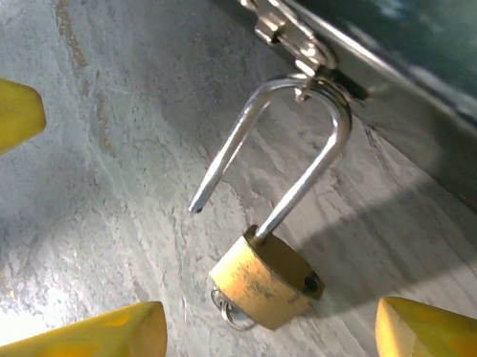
(1) What's the distance from the claw tips to the padlock in centimetres?
Solution: 1.9
(2) By how much, and which way, is the silver shackle off to the side of the gripper in centimetres?
Solution: right by 0.9
(3) From where this photo was taken, how far away is the silver shackle in centimetres?
Solution: 7.3
(4) My hand camera: how far up or down to the silver shackle from my aim in centimetres?
Solution: up by 5.6
